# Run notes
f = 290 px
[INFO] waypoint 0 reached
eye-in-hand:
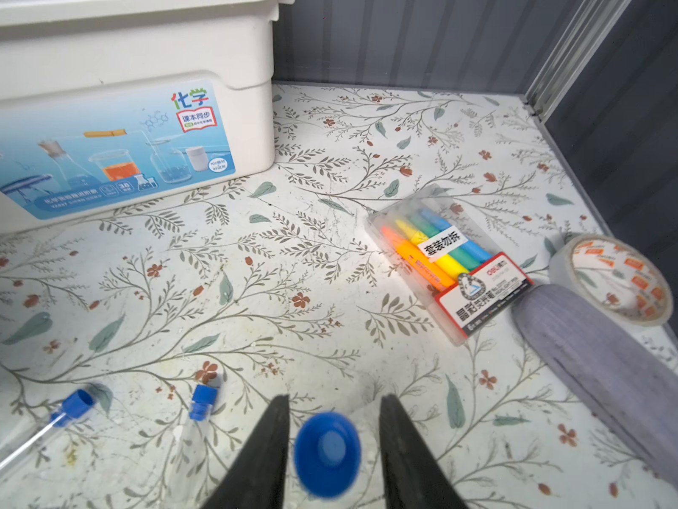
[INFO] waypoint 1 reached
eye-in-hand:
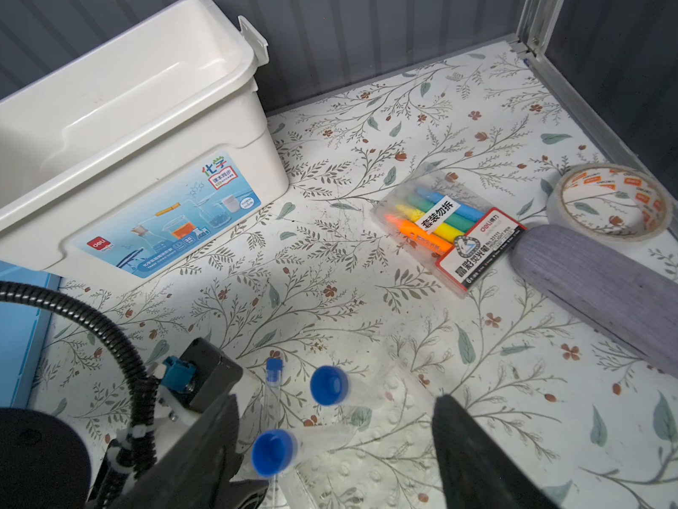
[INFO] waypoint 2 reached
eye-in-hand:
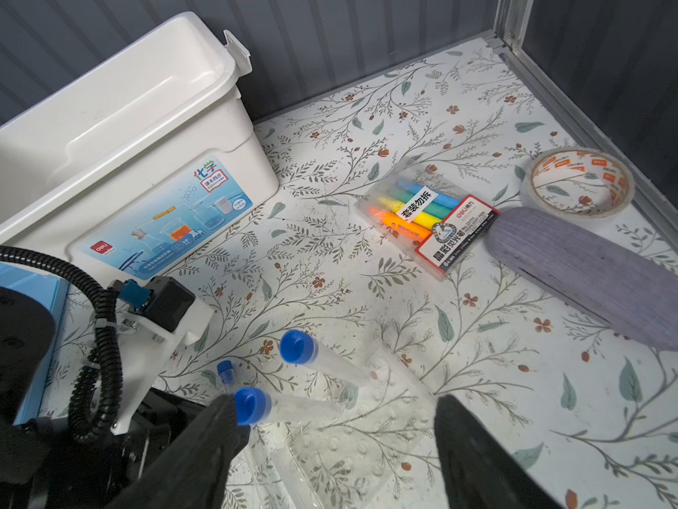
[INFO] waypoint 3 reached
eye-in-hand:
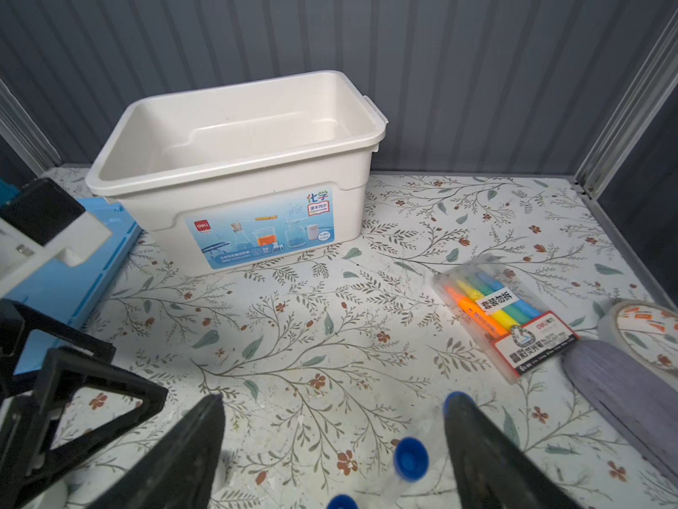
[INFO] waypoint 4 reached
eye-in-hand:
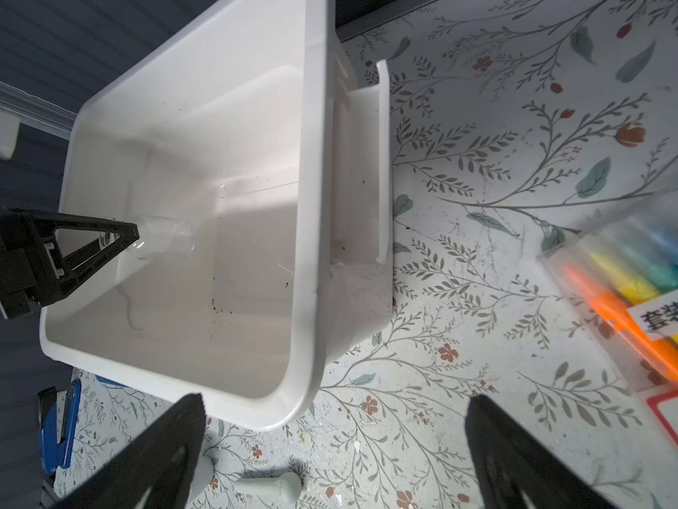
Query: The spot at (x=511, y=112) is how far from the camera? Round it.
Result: 10 inches
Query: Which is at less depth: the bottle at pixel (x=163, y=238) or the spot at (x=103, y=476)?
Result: The spot at (x=103, y=476)
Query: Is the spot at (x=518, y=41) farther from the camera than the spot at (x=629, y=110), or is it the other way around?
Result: The spot at (x=518, y=41)
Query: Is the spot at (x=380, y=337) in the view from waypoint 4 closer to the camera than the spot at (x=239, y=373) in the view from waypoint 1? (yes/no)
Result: No
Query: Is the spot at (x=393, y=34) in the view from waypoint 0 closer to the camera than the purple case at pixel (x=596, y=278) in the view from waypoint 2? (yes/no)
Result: No
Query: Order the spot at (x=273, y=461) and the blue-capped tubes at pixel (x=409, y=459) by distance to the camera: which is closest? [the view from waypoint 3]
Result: The blue-capped tubes at pixel (x=409, y=459)
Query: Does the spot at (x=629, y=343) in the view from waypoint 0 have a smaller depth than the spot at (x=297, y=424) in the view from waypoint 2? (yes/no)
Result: Yes
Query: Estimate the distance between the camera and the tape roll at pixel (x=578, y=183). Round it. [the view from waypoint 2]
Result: 12 inches
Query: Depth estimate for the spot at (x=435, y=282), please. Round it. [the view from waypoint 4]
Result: 10 inches
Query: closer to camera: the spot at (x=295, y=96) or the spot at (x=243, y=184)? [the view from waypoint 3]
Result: The spot at (x=243, y=184)
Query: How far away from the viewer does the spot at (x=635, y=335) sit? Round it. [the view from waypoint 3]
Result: 13 inches
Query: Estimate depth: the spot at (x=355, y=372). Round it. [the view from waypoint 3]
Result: 13 inches
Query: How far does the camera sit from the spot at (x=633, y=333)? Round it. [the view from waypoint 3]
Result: 13 inches
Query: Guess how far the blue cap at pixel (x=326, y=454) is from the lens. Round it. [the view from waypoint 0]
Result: 3 inches
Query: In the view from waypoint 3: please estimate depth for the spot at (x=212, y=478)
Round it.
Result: 3 inches
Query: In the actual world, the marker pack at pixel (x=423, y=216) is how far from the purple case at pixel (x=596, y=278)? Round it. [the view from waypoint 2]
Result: 6 inches
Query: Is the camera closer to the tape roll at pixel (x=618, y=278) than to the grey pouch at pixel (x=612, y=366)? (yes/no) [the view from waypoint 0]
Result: No
